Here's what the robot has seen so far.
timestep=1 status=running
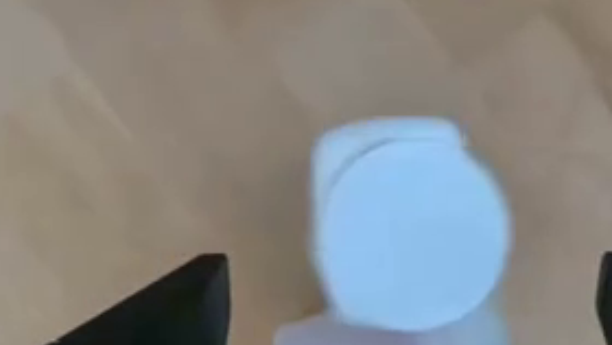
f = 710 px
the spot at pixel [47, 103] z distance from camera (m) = 0.222
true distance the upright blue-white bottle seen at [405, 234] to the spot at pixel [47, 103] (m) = 0.131
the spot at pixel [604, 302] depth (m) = 0.104
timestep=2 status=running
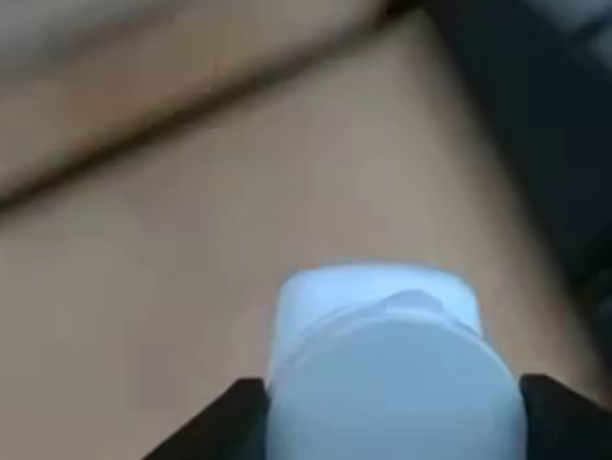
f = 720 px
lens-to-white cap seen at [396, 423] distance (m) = 0.097
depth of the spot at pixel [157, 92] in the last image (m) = 0.313
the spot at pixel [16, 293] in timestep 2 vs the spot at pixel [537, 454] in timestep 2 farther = spot at pixel [16, 293] in timestep 2
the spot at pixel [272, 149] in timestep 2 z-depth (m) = 0.324
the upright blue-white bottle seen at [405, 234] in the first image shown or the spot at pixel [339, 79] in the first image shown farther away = spot at pixel [339, 79] in the first image shown
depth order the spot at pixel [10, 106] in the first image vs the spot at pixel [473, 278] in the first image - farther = spot at pixel [10, 106] in the first image
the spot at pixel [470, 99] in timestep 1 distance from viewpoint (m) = 0.222
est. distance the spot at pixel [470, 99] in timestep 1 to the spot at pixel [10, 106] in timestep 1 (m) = 0.143
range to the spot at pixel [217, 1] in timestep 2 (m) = 0.325
